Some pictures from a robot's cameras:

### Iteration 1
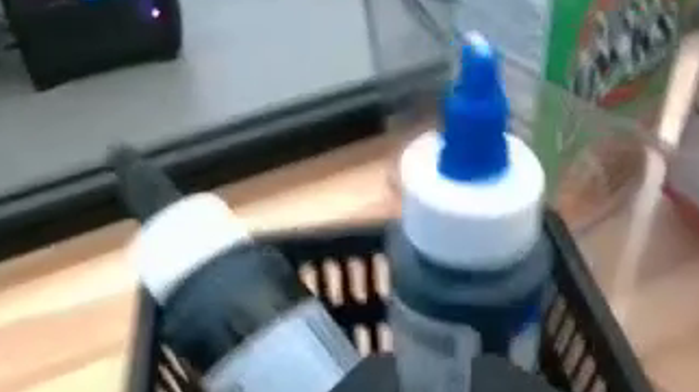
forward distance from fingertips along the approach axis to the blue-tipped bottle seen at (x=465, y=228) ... 0.03 m

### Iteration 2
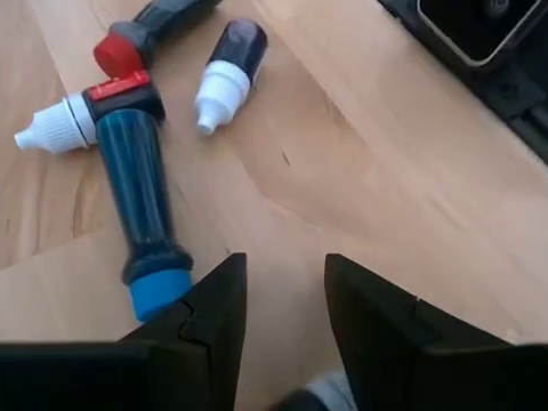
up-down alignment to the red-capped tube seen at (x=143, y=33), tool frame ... up: 0.07 m
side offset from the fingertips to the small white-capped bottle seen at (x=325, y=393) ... right: 0.01 m
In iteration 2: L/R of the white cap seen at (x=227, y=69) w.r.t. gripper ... left
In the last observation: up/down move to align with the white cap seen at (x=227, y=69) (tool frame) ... up: 0.06 m
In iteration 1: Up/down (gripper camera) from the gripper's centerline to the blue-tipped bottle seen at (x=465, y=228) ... up
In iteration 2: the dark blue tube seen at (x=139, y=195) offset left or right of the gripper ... left: 0.04 m
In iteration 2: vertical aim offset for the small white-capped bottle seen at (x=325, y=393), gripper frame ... down: 0.02 m
